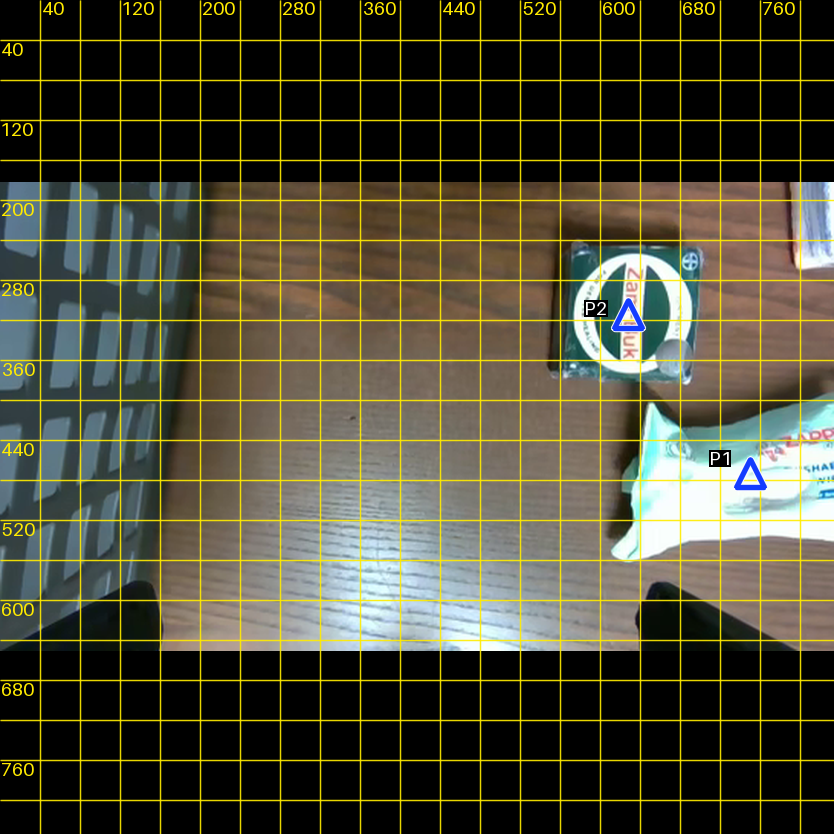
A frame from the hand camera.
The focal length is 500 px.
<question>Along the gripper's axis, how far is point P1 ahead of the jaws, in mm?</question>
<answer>123</answer>
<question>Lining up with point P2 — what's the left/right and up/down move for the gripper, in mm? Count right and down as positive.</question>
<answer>(+111, -22)</answer>
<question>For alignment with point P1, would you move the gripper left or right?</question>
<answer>right</answer>
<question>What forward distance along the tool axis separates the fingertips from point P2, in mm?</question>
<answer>163</answer>
